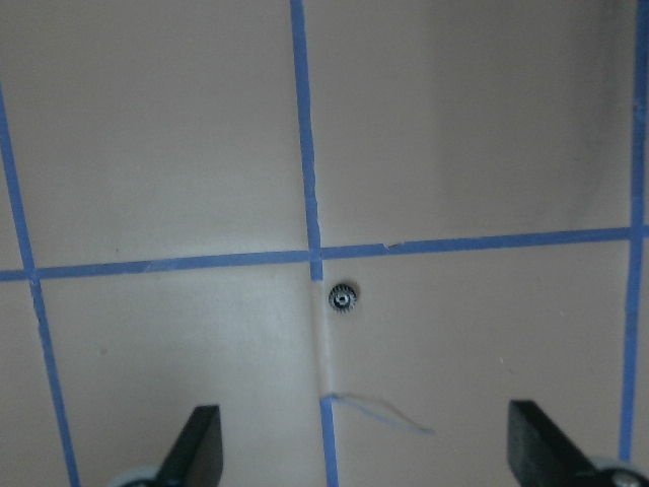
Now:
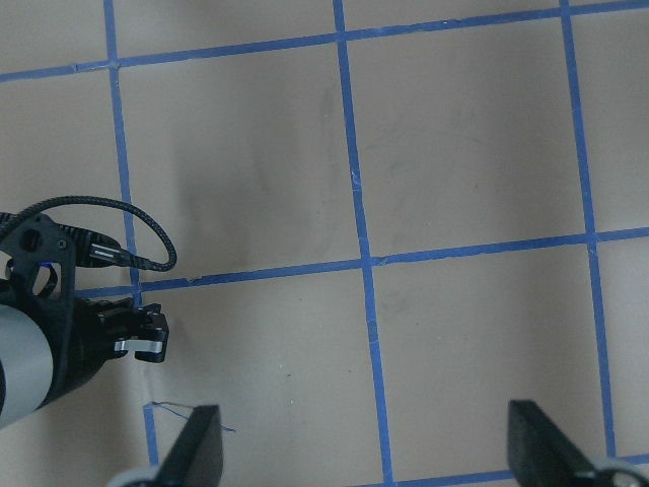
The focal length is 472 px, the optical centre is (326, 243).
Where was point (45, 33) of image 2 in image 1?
out of view
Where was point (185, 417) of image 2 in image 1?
[373, 415]
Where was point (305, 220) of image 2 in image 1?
[556, 170]
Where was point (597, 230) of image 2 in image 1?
out of view
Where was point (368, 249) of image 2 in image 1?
[641, 214]
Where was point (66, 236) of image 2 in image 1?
moved
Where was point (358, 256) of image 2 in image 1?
[626, 223]
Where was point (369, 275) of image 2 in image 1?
[638, 250]
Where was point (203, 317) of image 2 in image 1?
[403, 294]
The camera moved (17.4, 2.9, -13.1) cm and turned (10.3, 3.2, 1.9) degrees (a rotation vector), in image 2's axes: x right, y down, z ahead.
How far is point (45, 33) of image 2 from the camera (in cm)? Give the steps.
In image 1: out of view, so can't triangulate
Depth ≈ 49.9 cm
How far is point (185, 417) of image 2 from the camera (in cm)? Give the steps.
In image 1: (373, 415)
Lens distortion: small
With the camera's turn undone = (373, 415) rotated by (-10.3, -3.2, -1.9) degrees = (357, 517)
Parallax in x = 357 - 185 = 172 px
Pixels from centre = 357 - 326 = 31 px
Depth = (focal length × move right - pixels from centre × move ahead) / parallax = (472 × 17.4 - 31 × (-13.1)) / 172 = (8212.8 - (-406.1)) / 172 = 8618.9 / 172 = 50.1 cm
